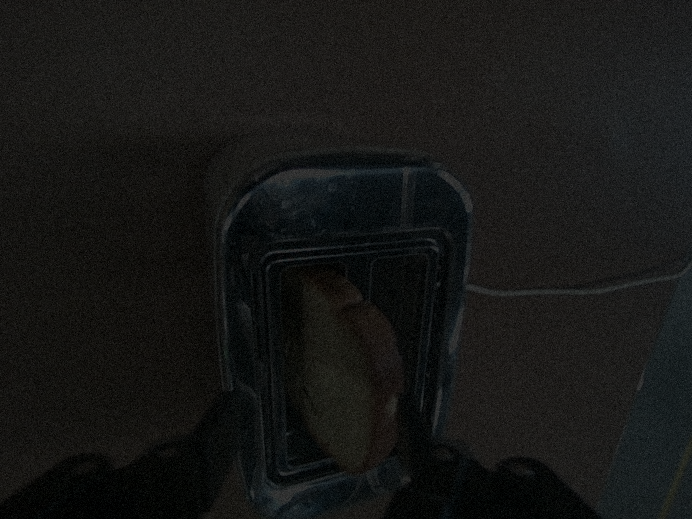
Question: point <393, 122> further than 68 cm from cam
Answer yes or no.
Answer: no

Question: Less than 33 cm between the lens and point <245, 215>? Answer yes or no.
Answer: yes

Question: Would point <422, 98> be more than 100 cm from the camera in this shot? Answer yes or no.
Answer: no

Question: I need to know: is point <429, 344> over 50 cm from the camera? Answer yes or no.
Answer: no

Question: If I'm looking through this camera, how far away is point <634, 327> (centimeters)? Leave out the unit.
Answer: 64.7

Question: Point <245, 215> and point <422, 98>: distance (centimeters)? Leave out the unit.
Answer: 27.1

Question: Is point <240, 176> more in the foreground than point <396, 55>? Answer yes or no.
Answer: yes

